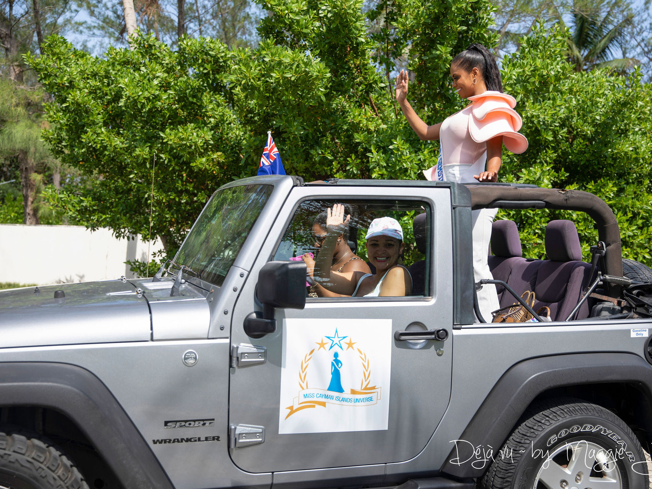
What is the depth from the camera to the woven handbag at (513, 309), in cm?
313.7
